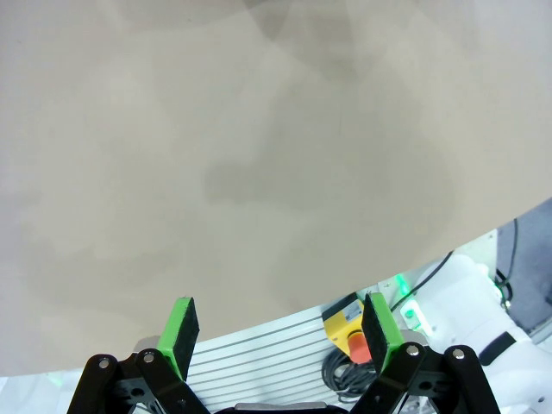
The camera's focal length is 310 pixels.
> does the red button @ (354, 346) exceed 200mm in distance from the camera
yes
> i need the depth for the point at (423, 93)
The depth is 236mm.
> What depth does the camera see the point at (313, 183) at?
It's 266mm away.
